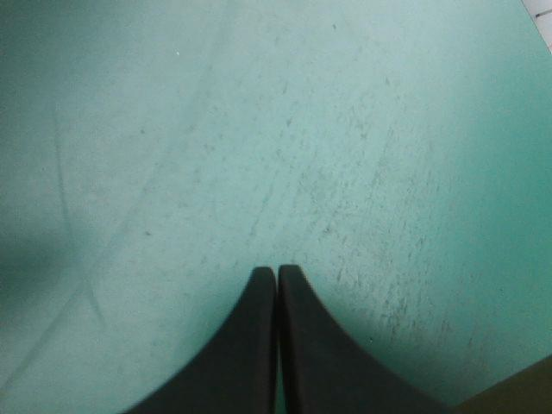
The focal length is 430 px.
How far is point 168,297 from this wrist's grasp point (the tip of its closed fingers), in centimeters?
11.7

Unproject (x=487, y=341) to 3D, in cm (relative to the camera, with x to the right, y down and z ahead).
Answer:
(21.5, 15.6, 43.0)

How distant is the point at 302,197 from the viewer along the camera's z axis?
0.921ft

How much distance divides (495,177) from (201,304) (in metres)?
0.361

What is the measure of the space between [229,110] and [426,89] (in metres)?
0.211

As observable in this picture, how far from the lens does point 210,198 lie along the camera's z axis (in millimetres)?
237

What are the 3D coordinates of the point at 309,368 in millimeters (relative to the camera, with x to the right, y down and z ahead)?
(6, 30, 70)

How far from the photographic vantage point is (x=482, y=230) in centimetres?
43.3

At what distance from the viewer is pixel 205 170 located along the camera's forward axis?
0.236 metres

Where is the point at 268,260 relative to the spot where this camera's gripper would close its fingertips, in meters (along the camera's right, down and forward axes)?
(-0.004, 0.015, 0.141)

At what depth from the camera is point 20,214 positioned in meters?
0.180

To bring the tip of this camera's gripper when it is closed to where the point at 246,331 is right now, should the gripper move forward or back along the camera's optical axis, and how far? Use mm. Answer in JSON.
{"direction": "back", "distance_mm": 37}

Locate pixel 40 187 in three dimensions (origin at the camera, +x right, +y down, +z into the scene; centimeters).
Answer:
(-10.0, 0.1, 18.5)

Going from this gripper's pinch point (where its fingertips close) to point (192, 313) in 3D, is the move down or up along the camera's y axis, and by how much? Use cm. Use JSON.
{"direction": "down", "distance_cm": 3.7}

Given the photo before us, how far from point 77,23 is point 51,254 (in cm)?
10.5

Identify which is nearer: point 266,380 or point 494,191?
point 266,380

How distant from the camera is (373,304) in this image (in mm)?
321

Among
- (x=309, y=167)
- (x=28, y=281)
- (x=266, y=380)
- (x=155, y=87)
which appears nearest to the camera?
(x=266, y=380)

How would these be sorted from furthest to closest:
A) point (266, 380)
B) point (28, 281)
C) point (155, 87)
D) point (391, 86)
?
point (391, 86), point (155, 87), point (28, 281), point (266, 380)

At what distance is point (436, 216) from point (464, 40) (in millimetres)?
180

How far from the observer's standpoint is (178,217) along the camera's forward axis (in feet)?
0.737

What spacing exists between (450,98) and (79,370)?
0.368 m

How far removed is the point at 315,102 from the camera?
0.291m

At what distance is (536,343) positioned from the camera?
0.505 metres

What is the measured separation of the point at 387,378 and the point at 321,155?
233 mm

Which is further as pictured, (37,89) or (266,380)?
(37,89)
